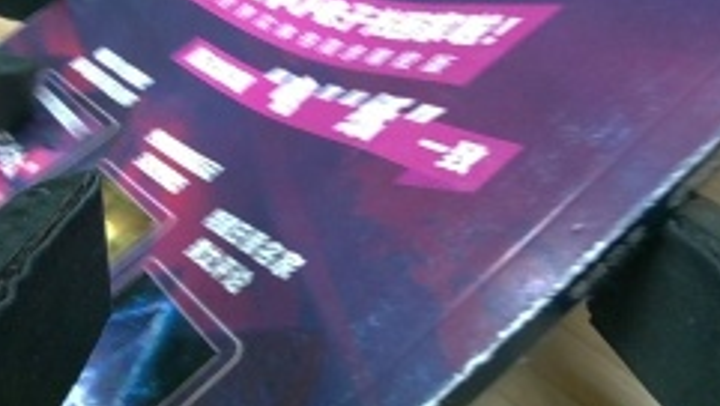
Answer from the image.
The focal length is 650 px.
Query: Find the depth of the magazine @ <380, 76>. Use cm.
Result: Approx. 15.1 cm
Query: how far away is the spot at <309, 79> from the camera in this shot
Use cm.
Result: Approx. 15.8 cm
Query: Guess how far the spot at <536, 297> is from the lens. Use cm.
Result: Approx. 8.1 cm
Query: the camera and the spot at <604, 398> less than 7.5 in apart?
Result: Yes
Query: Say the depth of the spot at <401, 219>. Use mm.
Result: Approx. 121 mm
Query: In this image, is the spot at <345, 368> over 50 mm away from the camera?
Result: Yes
